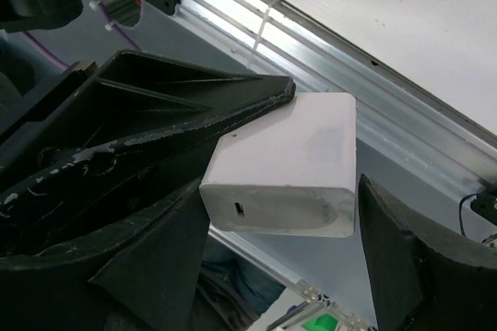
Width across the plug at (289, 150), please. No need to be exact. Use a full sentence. The breadth of the plug at (289, 150) is about 5cm.
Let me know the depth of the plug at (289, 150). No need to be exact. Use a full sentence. Looking through the camera, the plug at (289, 150) is about 13cm away.
